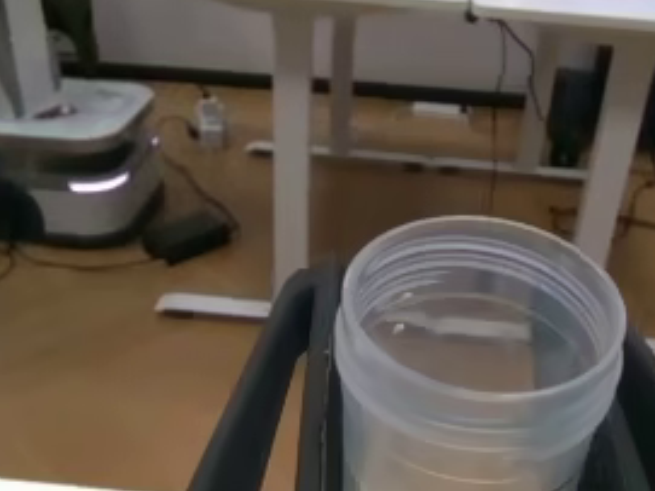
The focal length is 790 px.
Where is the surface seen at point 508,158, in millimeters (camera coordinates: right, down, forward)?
(612, -290, 2647)

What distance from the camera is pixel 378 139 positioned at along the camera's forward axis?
8.968 ft

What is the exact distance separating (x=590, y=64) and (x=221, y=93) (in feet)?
4.532

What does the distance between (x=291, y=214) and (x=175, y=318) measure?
367 mm

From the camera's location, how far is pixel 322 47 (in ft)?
10.454

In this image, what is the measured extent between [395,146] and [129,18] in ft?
3.994

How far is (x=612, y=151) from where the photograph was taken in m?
1.436

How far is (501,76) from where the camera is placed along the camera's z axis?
3189 mm

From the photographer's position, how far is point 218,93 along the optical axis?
10.294 feet

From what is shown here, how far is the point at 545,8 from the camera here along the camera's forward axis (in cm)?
125.7

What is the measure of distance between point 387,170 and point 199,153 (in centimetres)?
59.4

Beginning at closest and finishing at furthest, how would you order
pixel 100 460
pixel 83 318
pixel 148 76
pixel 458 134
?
pixel 100 460 → pixel 83 318 → pixel 458 134 → pixel 148 76

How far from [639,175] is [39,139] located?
1801mm

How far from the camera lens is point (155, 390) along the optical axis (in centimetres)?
149.8

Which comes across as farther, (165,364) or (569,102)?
(569,102)

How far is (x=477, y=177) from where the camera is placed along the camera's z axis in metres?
2.483

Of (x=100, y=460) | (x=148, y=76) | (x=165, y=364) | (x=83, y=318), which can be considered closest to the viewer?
(x=100, y=460)

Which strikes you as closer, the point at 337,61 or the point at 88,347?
the point at 88,347

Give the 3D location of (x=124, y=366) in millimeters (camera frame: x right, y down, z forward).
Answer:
(-399, 240, 1565)

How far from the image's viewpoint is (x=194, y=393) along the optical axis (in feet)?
4.899

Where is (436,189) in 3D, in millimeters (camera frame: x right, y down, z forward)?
(330, -165, 2378)

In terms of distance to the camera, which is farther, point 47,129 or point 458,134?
point 458,134

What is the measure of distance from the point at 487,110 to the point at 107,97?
1.553m
